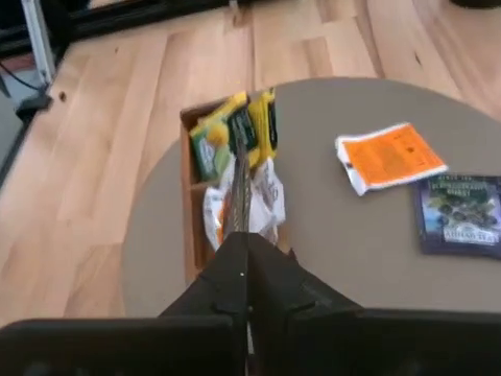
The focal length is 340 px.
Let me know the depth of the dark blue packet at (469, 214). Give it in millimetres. 263 millimetres
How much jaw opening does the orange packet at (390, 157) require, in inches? 3.1 inches
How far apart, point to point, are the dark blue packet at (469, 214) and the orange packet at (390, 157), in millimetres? 77 millimetres
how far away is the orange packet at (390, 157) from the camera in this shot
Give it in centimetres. 30.9 centimetres
